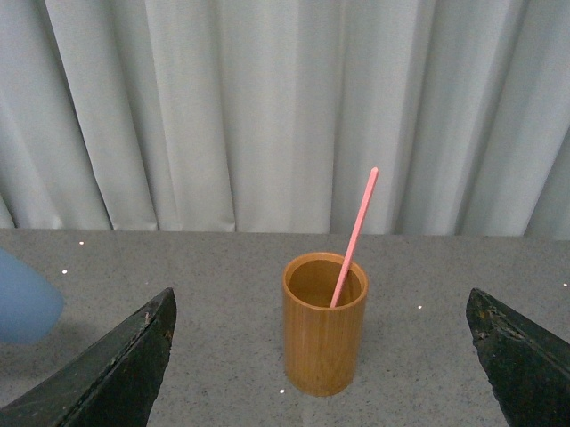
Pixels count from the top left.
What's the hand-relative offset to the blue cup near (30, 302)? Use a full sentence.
Along the gripper's own axes, the blue cup near (30, 302) is offset from the fingertips by 0.233 meters to the left, 0.150 meters down and 0.153 meters forward.

